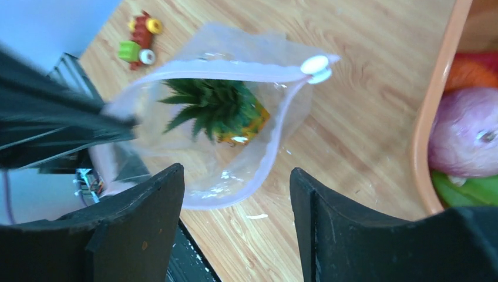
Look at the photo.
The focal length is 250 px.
The off-center distance of the green pepper at <476, 193> from the gripper centerline is twenty-one centimetres to the right.
For the fingertips to be even with the orange tub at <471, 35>, the arm must advance eighteen centimetres.
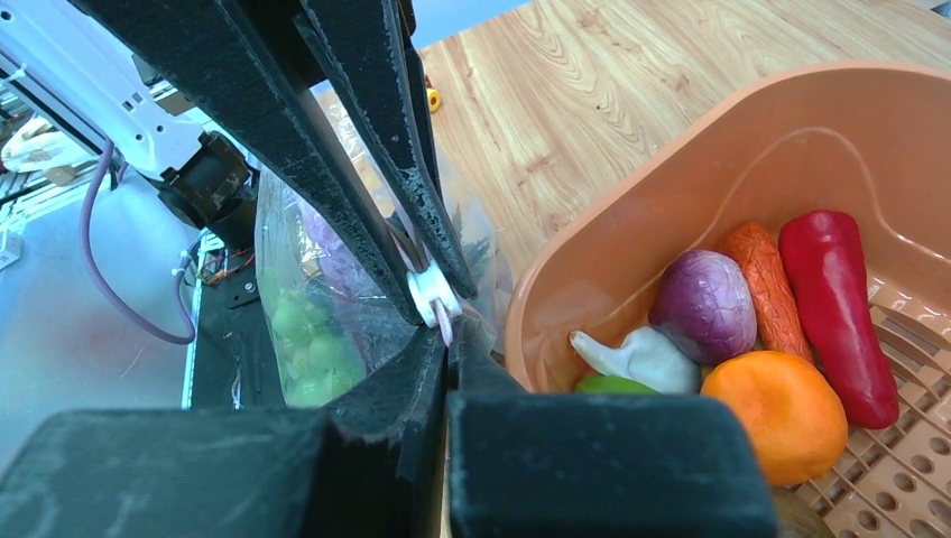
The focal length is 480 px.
The off-center distance of the red pepper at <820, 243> from the gripper centerline is twenty-three centimetres to the right.
For the fingertips to be even with the red pepper, the arm must advance thirteen centimetres.
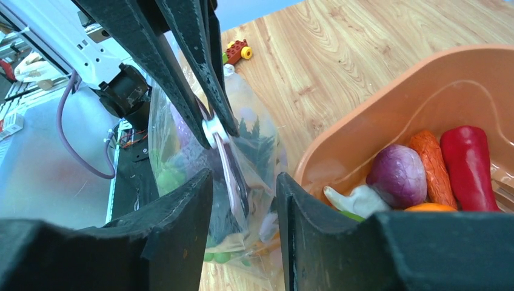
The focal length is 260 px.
The off-center distance of the red pepper from the gripper centerline is twenty-five centimetres to the right.
For the fingertips to be even with the red pepper, the arm must advance eleven centimetres.
